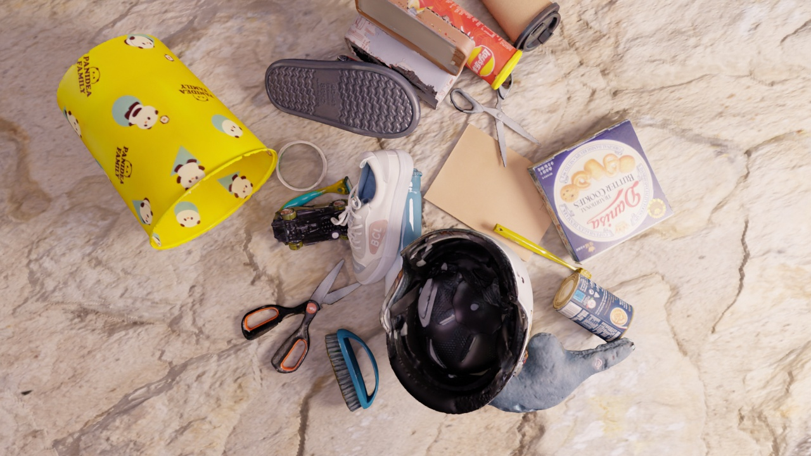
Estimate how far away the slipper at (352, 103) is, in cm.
91.3
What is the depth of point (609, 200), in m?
0.94
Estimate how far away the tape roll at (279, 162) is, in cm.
98.4
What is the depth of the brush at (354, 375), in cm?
98.8
